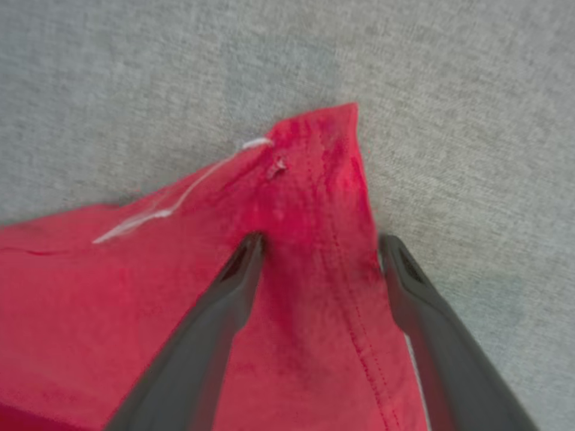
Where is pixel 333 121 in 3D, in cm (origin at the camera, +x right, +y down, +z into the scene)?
(1.5, -3.1, 9.4)

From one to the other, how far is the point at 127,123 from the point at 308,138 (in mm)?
58

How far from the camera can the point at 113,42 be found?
3.60 inches

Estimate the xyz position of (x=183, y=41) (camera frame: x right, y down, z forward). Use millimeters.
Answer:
(-32, -53, 91)

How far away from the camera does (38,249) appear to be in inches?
4.01

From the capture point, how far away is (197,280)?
0.345 ft

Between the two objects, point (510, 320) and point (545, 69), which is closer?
point (545, 69)

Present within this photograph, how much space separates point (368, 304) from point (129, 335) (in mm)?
89

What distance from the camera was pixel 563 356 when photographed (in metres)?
0.120

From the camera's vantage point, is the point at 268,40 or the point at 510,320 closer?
the point at 268,40

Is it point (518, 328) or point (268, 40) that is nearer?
point (268, 40)

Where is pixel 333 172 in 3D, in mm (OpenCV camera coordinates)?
(15, -14, 92)

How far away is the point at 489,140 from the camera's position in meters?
0.097

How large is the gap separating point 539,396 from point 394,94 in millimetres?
156

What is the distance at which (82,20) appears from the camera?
0.090 meters

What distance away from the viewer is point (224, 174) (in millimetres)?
98

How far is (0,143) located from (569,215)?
0.674 ft

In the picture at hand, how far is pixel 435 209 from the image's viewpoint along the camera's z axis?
0.103 meters

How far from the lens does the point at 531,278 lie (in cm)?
11.0

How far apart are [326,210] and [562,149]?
0.297ft

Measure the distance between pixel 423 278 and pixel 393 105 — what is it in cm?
5.6
